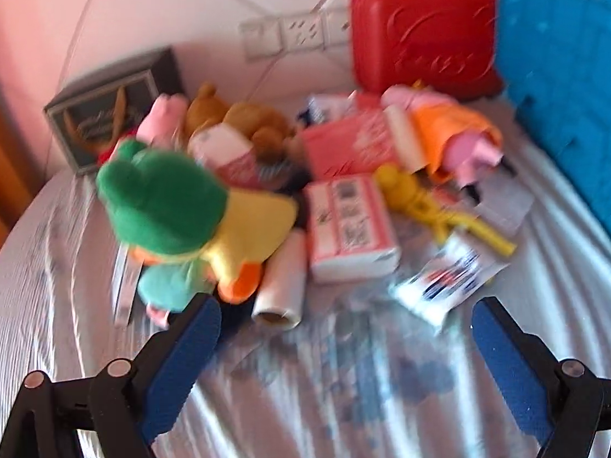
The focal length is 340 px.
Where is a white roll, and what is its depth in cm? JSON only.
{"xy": [281, 284], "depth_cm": 30.9}
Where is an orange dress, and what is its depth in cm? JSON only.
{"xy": [452, 130], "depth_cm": 37.7}
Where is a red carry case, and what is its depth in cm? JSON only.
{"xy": [421, 26], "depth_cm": 47.2}
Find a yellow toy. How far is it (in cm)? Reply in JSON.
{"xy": [421, 201], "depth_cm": 39.7}
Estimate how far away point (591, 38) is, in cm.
25.4
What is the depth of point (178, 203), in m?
0.236
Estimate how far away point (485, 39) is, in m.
0.501
